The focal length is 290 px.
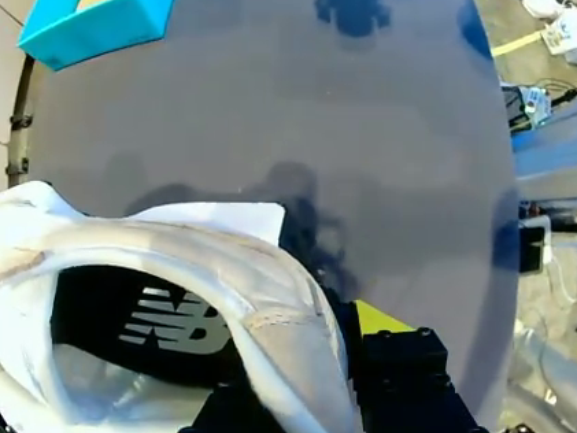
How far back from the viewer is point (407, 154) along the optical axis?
0.417 metres

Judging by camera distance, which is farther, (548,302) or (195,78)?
(548,302)

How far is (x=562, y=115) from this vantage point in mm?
505

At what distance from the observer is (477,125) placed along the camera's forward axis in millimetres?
415

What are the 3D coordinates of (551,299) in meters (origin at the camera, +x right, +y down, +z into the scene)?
(1.561, 0.567, 1.170)

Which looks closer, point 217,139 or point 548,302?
point 217,139

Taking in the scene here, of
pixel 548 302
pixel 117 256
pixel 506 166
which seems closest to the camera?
pixel 117 256

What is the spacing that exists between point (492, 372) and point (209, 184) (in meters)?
0.638

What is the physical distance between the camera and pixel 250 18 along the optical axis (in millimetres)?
418

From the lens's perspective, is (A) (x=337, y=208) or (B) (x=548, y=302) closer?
(A) (x=337, y=208)

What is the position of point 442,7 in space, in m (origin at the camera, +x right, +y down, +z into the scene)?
(0.297, -0.425, 0.413)

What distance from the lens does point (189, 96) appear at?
0.420 meters

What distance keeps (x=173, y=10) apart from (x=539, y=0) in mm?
2354

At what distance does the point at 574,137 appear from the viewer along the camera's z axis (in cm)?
43.5

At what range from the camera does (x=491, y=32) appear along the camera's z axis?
1.165m

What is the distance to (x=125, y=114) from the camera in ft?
1.384

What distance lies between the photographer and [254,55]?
418mm

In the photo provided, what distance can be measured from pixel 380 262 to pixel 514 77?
5.414ft

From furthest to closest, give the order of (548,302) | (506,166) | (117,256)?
1. (548,302)
2. (506,166)
3. (117,256)

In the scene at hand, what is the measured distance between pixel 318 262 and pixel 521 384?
5.910 feet

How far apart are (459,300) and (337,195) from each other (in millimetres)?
281

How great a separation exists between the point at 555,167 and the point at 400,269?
0.573 m

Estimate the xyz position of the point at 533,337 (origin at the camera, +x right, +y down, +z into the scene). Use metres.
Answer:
(1.272, 0.710, 1.043)
